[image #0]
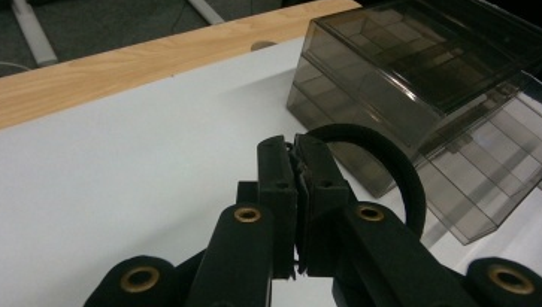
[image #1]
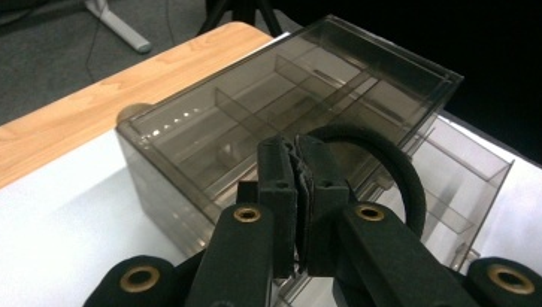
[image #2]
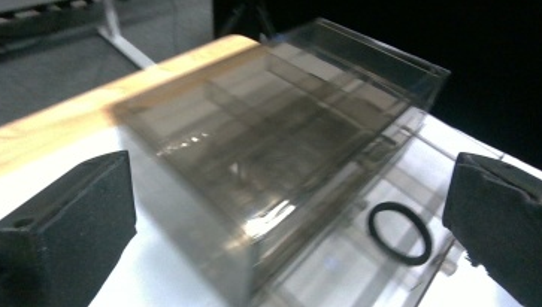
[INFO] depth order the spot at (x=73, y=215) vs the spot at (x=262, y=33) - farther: the spot at (x=262, y=33)
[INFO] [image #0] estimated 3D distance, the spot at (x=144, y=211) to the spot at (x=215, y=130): 4 inches
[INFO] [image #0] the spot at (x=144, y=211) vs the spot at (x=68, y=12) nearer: the spot at (x=144, y=211)
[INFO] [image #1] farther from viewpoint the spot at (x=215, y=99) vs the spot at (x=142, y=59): the spot at (x=142, y=59)
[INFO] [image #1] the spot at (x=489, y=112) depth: 44 inches
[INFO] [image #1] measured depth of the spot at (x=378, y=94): 12 inches
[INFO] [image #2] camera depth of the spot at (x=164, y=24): 73 inches
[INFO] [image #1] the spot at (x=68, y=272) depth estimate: 9 inches
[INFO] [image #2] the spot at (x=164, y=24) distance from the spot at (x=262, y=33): 28 inches
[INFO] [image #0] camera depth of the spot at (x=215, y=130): 12 inches
